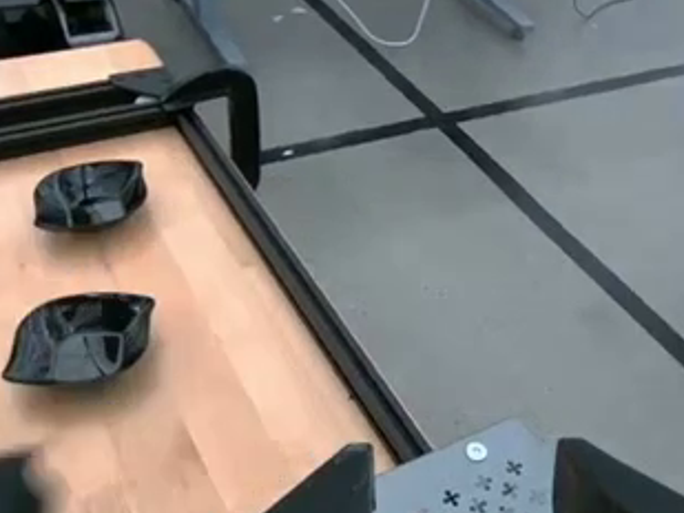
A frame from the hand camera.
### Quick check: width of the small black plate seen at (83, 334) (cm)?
8.7 centimeters

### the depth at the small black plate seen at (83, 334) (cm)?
49.4 centimeters

